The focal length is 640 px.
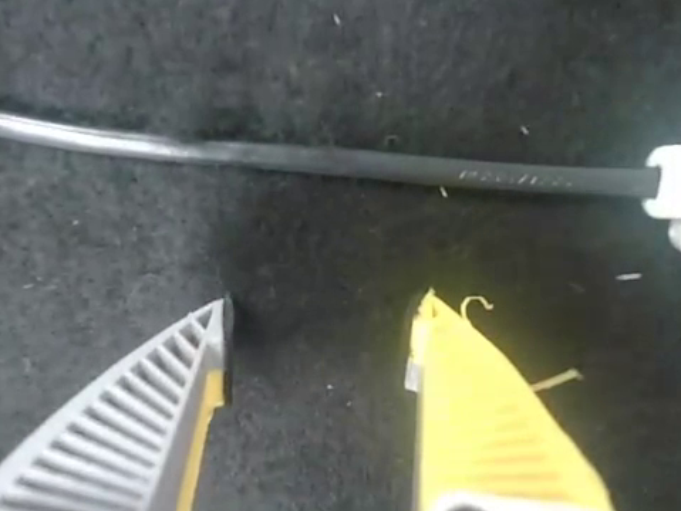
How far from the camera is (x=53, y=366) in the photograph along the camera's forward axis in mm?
122

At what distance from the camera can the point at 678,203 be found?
0.106 metres

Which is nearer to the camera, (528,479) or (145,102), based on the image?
(528,479)

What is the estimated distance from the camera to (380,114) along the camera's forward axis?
11.0cm

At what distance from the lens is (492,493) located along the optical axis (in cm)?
8.0

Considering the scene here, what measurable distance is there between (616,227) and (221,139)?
72 millimetres

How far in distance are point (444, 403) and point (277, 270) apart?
1.56 inches

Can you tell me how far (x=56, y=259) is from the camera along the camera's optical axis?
0.114 meters

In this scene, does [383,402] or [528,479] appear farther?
[383,402]

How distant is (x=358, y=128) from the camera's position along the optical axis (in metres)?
0.110

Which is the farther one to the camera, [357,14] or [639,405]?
[639,405]

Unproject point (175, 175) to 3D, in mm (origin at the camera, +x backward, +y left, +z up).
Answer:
(-111, 29, 14)

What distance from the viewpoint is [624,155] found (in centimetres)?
11.6

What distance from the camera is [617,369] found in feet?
0.428

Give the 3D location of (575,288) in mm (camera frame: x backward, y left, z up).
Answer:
(-124, -43, -6)

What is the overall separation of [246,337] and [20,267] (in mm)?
43

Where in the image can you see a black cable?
[215,152]

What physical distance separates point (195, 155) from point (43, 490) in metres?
0.056
